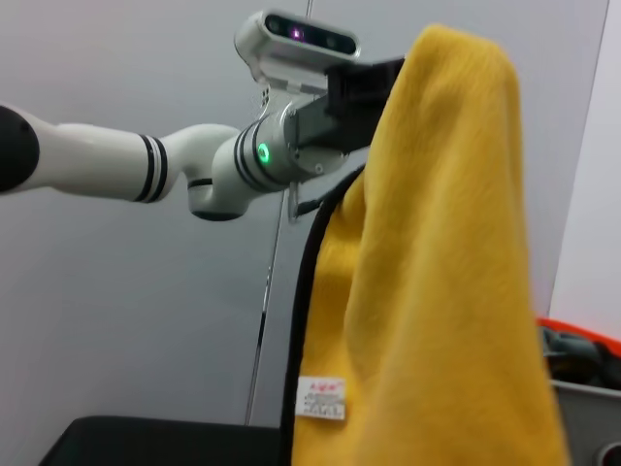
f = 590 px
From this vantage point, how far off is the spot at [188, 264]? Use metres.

0.716

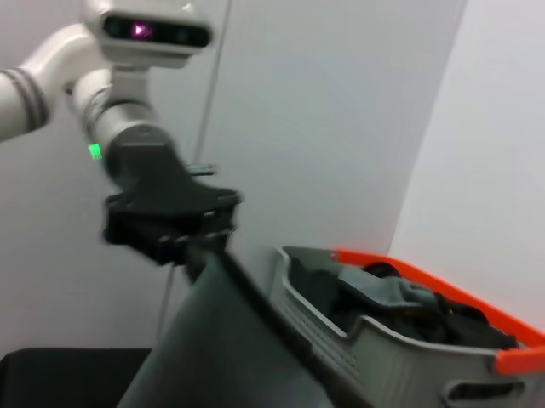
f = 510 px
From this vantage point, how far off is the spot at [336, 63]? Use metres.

0.797

